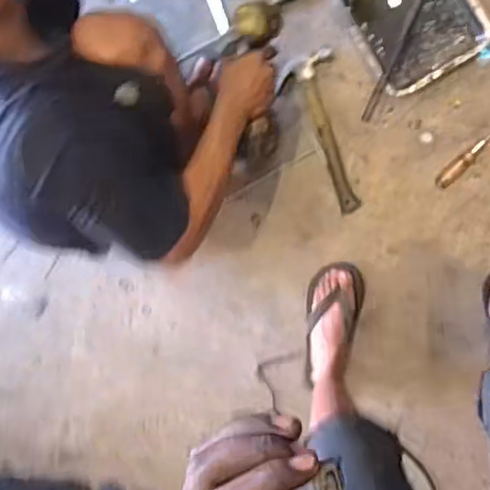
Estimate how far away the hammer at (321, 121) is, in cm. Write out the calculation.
Opposite edges: (313, 52), (342, 214)
Real size across the view ~ 32.3 cm
Size in the image = sqrt((342 - 313)**2 + (214 - 52)**2) = 165 px
Focal length ~ 620 px
Distance from the camera = focal length * real size / size in the image = 620 * 32.3 / 165 = 121.4 cm
